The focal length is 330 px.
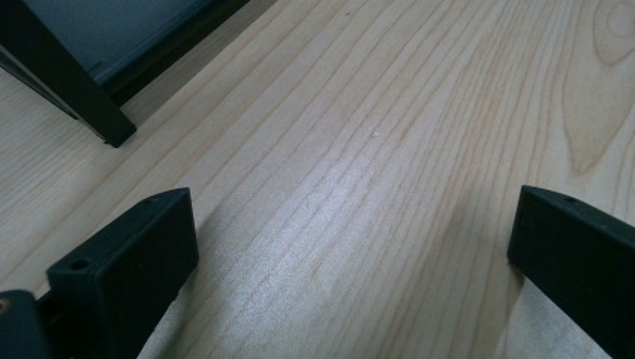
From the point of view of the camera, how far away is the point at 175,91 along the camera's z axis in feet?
0.420

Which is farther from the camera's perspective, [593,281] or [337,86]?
[337,86]

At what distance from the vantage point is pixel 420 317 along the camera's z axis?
3.62 inches

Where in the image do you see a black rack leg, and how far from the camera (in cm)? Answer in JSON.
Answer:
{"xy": [68, 83], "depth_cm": 9.4}

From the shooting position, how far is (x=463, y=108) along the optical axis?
0.124m

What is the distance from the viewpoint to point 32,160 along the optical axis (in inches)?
4.51

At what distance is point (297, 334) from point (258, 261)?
2.4 centimetres

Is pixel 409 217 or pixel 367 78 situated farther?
pixel 367 78

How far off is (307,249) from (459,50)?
106 mm

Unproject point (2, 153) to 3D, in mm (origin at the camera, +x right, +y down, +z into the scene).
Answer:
(-113, -10, 116)

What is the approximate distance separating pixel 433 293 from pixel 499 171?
50 mm

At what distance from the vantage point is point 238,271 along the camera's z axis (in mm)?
98

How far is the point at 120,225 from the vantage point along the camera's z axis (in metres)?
0.067

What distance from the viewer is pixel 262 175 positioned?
112 millimetres

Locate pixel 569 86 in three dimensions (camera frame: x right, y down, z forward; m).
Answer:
(0.101, -0.038, 0.129)

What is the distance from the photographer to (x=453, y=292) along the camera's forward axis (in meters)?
0.095

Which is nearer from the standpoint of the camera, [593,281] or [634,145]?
[593,281]

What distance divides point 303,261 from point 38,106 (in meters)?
0.120
